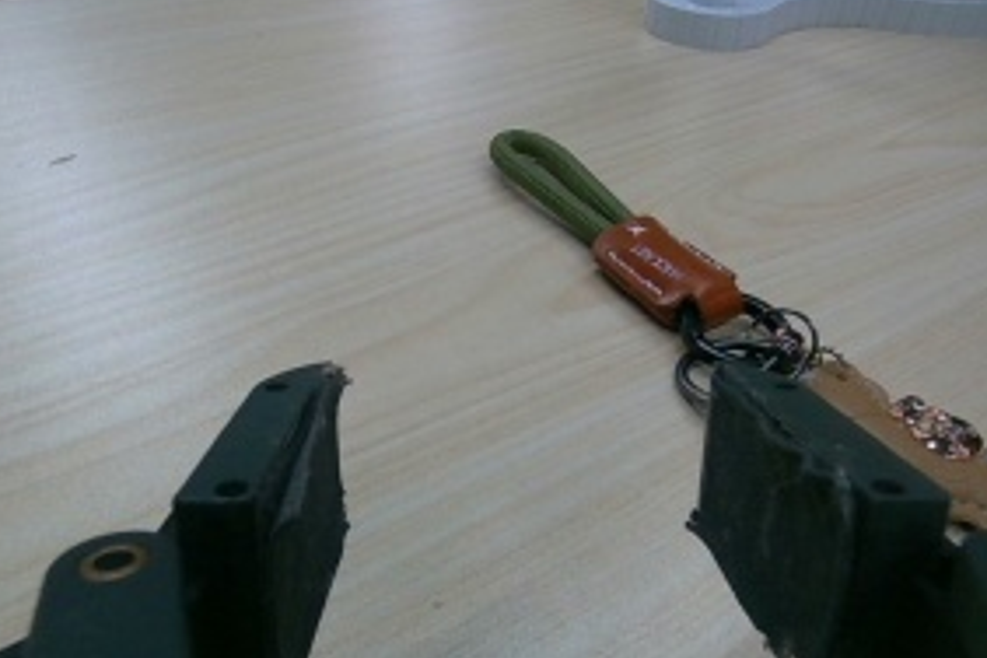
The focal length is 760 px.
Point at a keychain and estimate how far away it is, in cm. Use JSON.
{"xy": [733, 327], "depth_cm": 18.5}
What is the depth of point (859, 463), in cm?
7.2
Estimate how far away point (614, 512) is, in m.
0.151
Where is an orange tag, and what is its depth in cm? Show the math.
Pixel: (659, 267)
Opposite edges: (602, 235), (731, 320)
Size in the image = sqrt((731 - 602)**2 + (320 - 235)**2) = 154 px
Real size ~ 4.1 cm
Distance from the camera = focal length * real size / size in the image = 760 * 4.1 / 154 = 20.2 cm
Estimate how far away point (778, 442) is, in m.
0.080
